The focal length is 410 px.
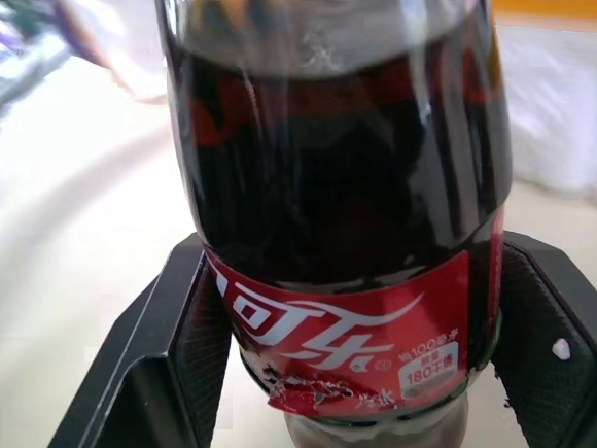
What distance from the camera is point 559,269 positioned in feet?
0.219

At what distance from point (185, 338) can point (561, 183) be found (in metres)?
0.178

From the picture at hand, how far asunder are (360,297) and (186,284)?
0.030 meters

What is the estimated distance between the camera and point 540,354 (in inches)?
2.54

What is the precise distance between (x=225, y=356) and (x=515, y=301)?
2.08 inches

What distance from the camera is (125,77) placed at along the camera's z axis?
0.400 m

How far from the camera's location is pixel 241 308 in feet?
0.207

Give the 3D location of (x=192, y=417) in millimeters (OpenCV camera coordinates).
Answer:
(-17, 31, 65)

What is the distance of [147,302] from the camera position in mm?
64

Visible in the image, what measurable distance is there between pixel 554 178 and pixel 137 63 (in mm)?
373

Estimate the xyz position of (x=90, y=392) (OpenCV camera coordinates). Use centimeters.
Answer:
(-2.8, 2.3, 5.4)

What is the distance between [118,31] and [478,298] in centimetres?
41.3

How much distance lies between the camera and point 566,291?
0.206 feet

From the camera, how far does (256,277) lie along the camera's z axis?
0.058 metres

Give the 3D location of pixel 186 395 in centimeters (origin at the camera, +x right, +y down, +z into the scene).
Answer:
(-1.7, 2.6, 6.1)

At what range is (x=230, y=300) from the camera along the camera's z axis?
6.5 centimetres

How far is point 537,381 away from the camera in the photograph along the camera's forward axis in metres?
0.065

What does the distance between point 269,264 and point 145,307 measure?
2.3 centimetres
